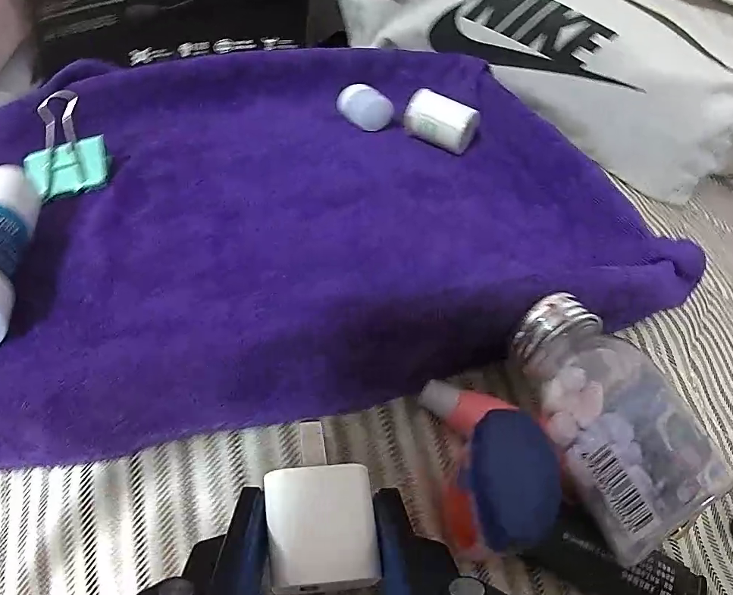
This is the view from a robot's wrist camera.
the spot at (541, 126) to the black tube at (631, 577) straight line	21.8 centimetres
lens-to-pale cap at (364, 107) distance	24.3 centimetres
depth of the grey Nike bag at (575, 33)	24.3 centimetres
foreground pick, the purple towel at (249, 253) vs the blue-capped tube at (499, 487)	the blue-capped tube
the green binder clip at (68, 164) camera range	18.7 centimetres
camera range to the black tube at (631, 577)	10.5 centimetres
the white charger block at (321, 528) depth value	9.3 centimetres
